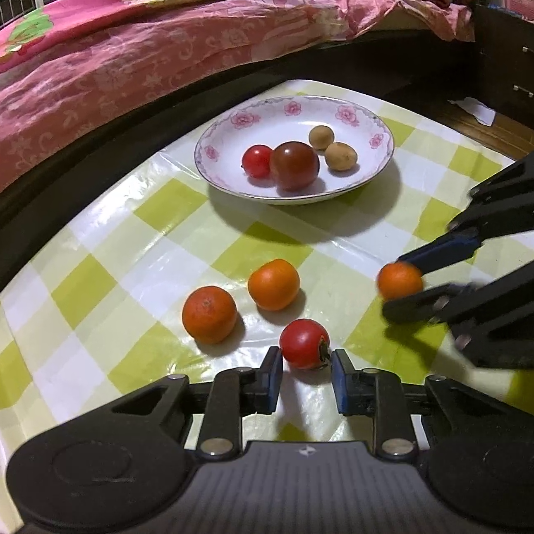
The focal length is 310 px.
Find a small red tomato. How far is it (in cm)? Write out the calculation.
Location: (305, 338)
Endpoints: (304, 318), (304, 369)
Span in pixels = 369 - 318 = 51 px
Actual span ≈ 2.6 cm
Depth = focal length * actual span / span in pixels = 310 * 2.6 / 51 = 15.8 cm
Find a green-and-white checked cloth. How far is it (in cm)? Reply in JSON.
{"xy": [87, 325], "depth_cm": 18.9}
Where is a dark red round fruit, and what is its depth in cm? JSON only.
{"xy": [295, 163], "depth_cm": 22.4}
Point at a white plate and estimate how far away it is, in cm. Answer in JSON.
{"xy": [270, 122], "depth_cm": 30.6}
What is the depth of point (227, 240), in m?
0.233
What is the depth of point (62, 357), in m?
0.172
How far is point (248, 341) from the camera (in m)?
0.186
